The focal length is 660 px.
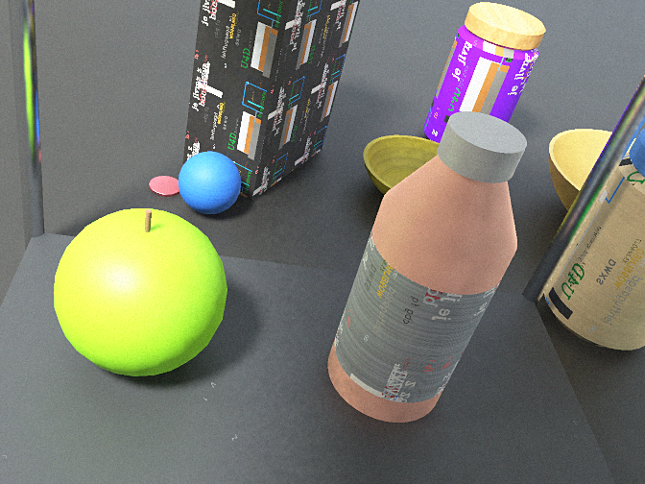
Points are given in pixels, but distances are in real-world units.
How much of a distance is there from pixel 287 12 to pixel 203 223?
0.138m

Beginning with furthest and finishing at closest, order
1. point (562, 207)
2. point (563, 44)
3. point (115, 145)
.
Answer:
point (563, 44) > point (562, 207) > point (115, 145)

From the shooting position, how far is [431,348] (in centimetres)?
28.2

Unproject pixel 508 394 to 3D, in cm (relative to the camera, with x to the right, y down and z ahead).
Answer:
(9.5, 7.8, 34.5)

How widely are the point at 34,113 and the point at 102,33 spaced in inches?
12.92

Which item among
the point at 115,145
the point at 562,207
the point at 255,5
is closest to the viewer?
the point at 255,5

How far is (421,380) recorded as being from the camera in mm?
296

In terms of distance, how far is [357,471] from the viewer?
11.34 inches

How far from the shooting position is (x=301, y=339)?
0.341 meters

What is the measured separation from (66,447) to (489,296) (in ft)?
0.600

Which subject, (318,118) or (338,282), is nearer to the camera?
(338,282)

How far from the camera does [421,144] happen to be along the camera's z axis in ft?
1.725

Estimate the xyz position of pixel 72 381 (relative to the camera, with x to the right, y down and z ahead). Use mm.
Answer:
(-111, 62, 289)

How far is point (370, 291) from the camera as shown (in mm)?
282

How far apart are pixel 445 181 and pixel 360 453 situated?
0.418ft

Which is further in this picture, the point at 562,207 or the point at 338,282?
the point at 562,207

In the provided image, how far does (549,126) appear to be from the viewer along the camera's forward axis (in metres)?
0.656

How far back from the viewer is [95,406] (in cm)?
28.2

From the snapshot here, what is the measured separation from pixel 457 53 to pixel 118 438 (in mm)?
390

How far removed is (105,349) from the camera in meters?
0.264

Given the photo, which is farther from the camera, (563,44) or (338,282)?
(563,44)

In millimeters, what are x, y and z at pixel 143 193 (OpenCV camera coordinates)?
(-117, -32, 429)

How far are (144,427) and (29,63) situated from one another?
0.560 feet
